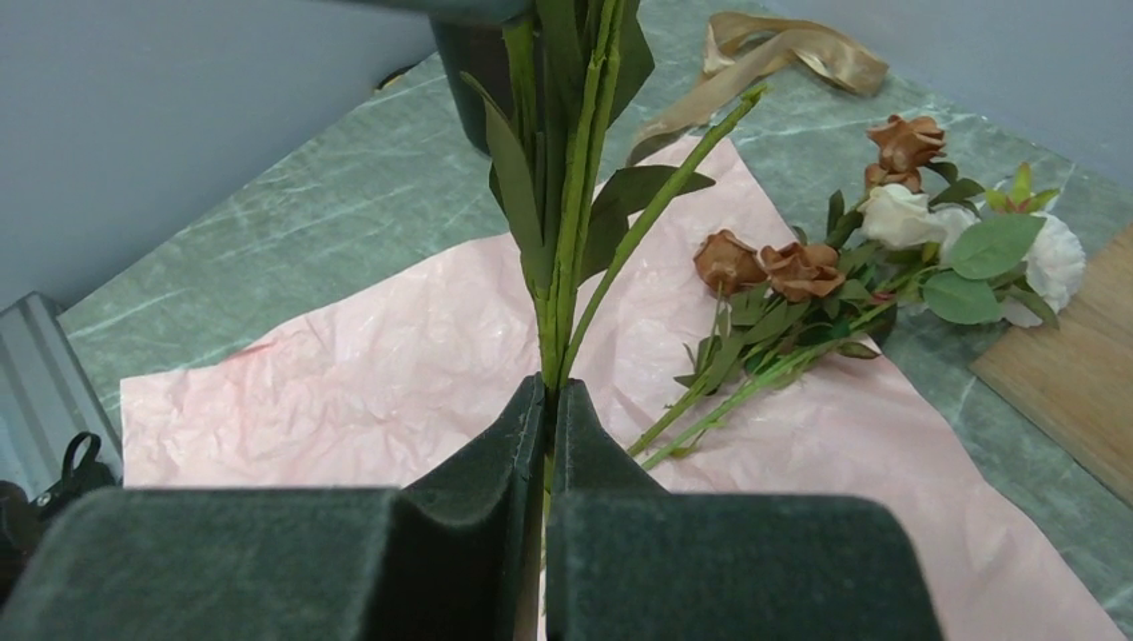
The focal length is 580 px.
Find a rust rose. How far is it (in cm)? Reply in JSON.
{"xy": [730, 270], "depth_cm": 41.9}
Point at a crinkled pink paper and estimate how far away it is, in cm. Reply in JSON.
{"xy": [376, 381], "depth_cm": 44.8}
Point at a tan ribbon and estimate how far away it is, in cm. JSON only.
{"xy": [742, 60], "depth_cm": 52.3}
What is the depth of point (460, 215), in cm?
51.4
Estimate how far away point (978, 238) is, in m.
0.355
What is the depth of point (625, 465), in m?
0.089
